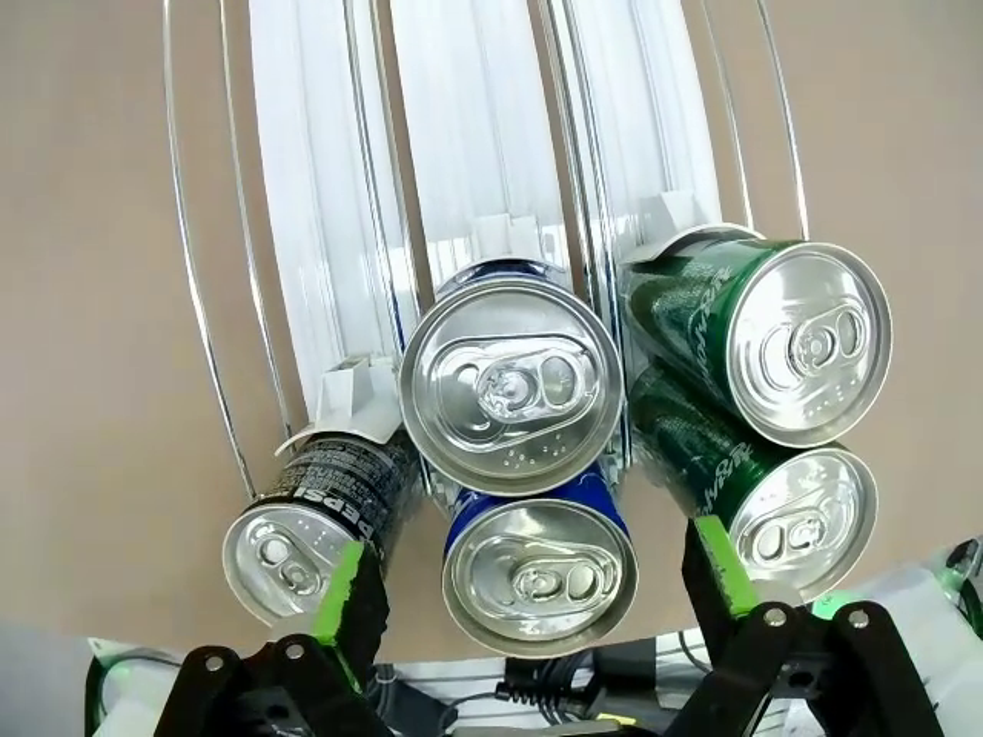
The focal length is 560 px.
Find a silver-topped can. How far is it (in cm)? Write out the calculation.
Pixel: (510, 375)
Endpoints: (424, 455), (590, 311)
Size in the image = √((590 − 424)² + (455 − 311)²) = 220 px
Physical size ≈ 5.0 cm
Distance = focal length × physical size / size in the image = 560 × 5.0 / 220 = 12.7 cm
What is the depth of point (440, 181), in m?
0.242
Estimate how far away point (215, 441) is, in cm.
28.3
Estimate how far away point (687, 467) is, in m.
0.175
